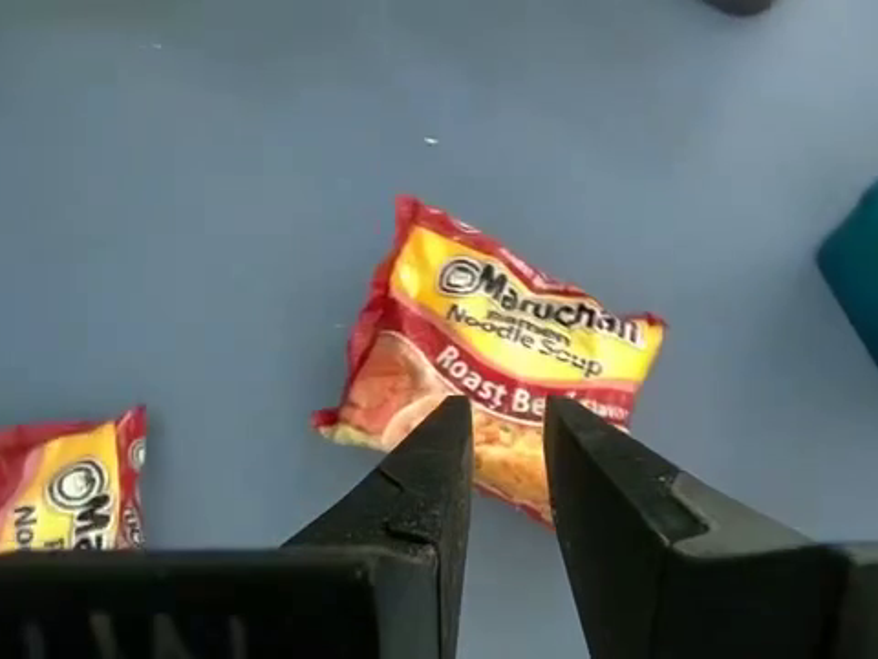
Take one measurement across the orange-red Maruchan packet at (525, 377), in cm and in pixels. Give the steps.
Real span ≈ 12.3 cm
Opposite edges: (361, 314), (627, 417)
Span in the image = √((627 - 361)² + (417 - 314)²) = 285 px
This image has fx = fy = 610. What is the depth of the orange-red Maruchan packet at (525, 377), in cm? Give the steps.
Depth = focal length × real span / span in the image = 610 × 12.3 / 285 = 26.3 cm
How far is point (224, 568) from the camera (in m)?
0.036
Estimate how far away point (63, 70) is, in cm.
34.1
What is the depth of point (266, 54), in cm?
34.7
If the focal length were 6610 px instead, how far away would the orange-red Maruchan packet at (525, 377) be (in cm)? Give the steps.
Depth = focal length × real span / span in the image = 6610 × 12.3 / 285 = 285.3 cm
